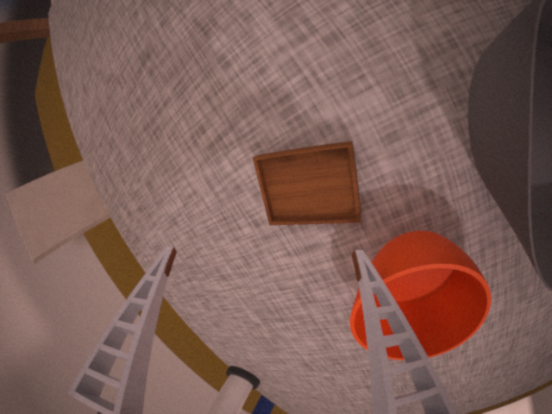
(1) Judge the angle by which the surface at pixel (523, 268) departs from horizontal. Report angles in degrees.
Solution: 0
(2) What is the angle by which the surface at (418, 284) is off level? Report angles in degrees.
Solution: 0
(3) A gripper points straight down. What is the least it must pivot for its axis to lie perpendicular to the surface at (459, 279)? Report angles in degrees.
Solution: 72
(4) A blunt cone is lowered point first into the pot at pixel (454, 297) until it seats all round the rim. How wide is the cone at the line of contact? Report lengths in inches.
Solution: 4.5
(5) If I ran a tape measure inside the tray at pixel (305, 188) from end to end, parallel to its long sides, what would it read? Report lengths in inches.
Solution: 3.3
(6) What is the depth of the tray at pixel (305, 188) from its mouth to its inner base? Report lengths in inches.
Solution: 0.3
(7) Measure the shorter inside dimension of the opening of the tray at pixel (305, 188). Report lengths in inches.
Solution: 2.5
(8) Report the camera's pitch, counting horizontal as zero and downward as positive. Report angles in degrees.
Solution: 57
